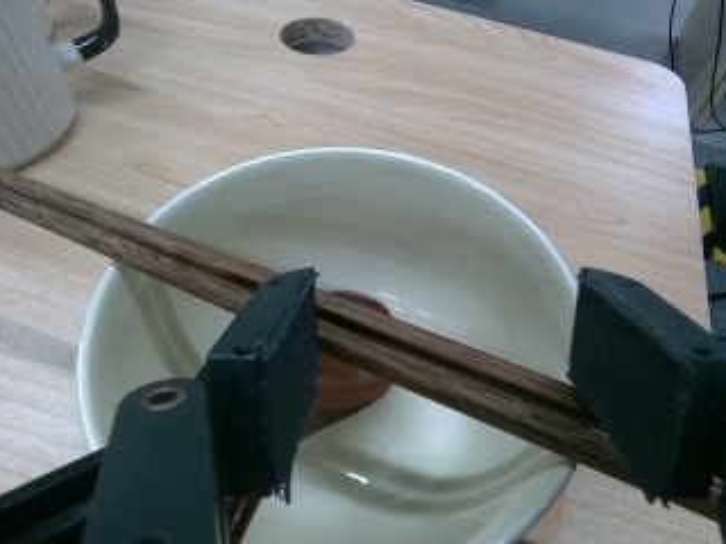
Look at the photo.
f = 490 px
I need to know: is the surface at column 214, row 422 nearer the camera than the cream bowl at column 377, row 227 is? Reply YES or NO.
YES.
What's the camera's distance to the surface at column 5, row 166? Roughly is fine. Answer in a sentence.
Along the camera's viewing axis, the surface at column 5, row 166 is 23 centimeters out.
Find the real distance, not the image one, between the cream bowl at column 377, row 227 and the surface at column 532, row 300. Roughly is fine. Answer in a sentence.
Between the cream bowl at column 377, row 227 and the surface at column 532, row 300, the distance is 6 centimeters.
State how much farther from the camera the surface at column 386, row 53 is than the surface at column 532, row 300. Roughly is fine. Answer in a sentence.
The surface at column 386, row 53 sits deeper in the scene than the surface at column 532, row 300, by 18 centimeters.
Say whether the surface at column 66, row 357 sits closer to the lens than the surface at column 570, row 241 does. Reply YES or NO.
YES.
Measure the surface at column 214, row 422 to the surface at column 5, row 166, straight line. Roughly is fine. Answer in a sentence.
The 3D distance between the surface at column 214, row 422 and the surface at column 5, row 166 comes to 23 centimeters.
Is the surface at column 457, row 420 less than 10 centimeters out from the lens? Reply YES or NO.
NO.
